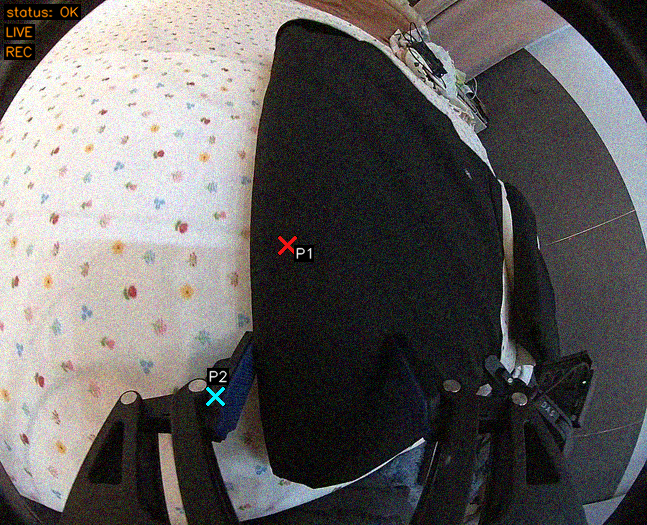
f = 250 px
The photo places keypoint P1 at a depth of 4.9 inches.
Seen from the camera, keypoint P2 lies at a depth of 2.7 inches.
